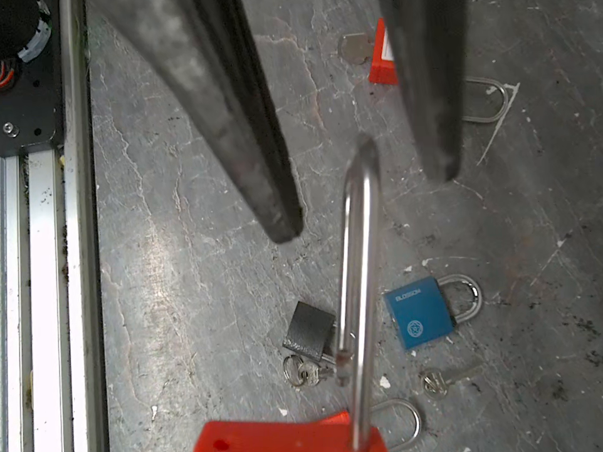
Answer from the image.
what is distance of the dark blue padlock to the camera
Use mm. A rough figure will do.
Somewhere near 282 millimetres.
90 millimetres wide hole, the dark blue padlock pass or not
Yep.
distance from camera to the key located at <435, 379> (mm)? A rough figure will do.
It's roughly 285 millimetres from the lens.
